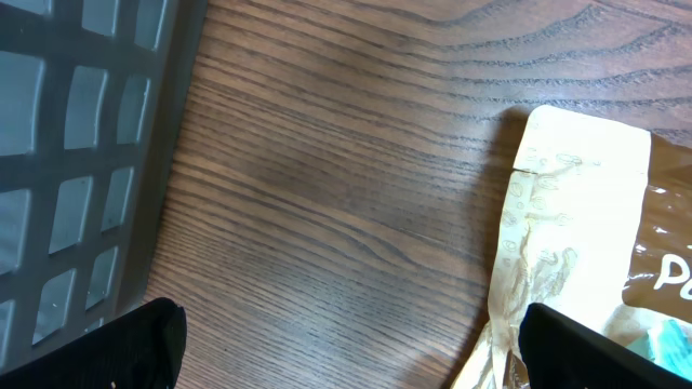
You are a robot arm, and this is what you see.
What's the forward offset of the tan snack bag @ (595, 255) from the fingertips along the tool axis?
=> Around 3.0 cm
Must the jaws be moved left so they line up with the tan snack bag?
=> Nope
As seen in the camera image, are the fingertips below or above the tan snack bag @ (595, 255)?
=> Below
